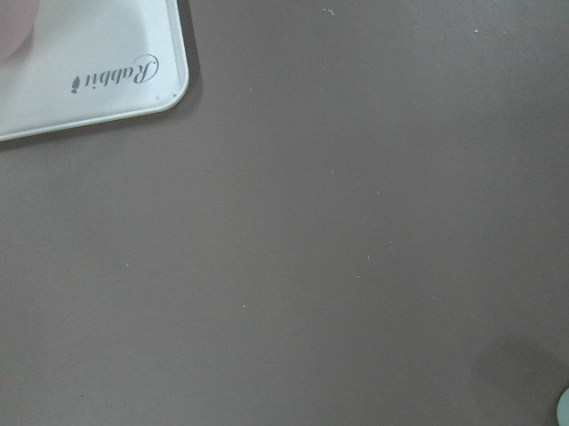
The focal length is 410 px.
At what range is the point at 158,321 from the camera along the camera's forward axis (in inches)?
14.73

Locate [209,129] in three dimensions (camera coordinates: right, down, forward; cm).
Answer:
(-7.2, -8.2, 39.3)

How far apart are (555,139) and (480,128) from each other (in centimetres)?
7.1

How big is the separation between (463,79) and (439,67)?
2.6 cm

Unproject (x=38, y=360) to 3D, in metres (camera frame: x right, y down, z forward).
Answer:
(-0.222, 0.131, 0.371)

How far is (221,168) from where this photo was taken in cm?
38.9

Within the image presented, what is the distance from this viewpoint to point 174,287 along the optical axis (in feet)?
1.238

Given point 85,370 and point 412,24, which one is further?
point 412,24

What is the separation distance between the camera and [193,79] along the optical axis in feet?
1.306

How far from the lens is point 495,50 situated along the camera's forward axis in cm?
39.9

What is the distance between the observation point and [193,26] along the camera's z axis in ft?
1.325

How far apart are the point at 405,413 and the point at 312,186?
8.60 inches

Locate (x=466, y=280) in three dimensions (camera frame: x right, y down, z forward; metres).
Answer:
(0.165, 0.060, 0.376)

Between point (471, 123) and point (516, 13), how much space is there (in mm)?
121

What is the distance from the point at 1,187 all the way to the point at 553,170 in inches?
20.45

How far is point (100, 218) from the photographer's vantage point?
0.384m

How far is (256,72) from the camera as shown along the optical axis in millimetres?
398

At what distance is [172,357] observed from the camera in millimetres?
371

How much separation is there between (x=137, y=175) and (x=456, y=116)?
12.09 inches

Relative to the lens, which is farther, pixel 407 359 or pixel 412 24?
pixel 412 24
